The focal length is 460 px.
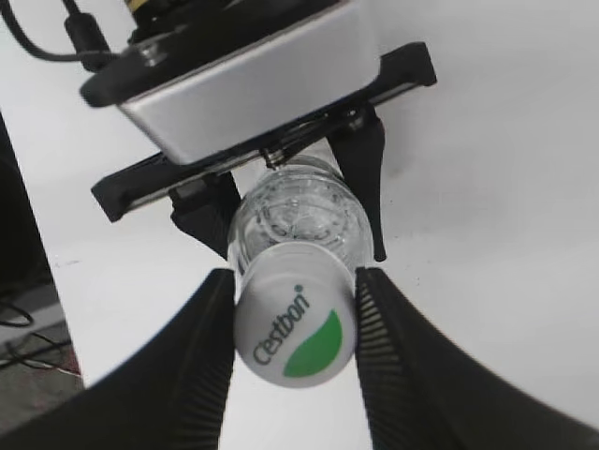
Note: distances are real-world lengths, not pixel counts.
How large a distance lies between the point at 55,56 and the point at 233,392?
0.224 metres

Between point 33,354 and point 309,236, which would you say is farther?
point 33,354

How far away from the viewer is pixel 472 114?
277 millimetres

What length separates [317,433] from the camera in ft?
1.011

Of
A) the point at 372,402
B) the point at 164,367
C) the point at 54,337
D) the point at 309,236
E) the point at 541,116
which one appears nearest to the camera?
the point at 164,367

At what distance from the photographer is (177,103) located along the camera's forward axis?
117mm

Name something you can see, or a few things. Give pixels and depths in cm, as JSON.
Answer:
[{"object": "white cap", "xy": [295, 322], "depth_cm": 10.7}]

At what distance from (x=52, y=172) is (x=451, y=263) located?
0.839ft

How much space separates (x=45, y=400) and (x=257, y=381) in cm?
117.2

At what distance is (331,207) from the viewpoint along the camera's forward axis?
0.170 metres

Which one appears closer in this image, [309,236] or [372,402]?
[372,402]

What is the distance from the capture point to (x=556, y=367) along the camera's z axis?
29.8 centimetres

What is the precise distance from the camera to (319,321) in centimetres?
10.6

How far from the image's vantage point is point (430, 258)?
11.44 inches

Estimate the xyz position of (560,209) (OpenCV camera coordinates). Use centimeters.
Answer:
(15.8, 0.1, 28.4)

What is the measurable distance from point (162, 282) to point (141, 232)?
35 mm

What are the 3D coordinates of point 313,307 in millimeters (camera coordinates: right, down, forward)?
(3, 23, 106)

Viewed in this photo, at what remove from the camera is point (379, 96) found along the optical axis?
203 mm
